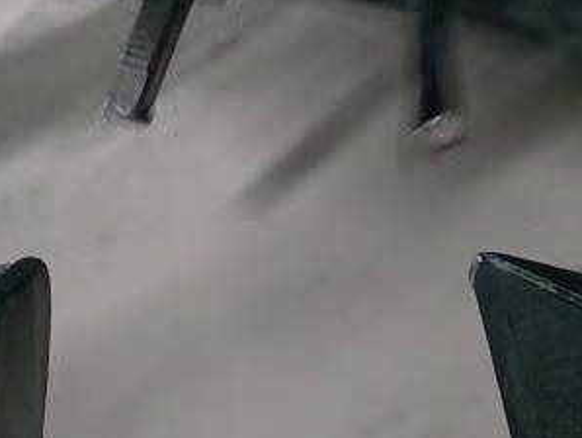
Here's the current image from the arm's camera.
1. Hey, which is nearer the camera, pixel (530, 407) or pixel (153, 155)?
pixel (530, 407)
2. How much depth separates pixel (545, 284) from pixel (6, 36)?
8.9 inches
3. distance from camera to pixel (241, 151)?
9.7 inches
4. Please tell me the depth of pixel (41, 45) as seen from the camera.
12.1 inches
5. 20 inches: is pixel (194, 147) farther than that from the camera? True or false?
false
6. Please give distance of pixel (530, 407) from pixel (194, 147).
6.9 inches
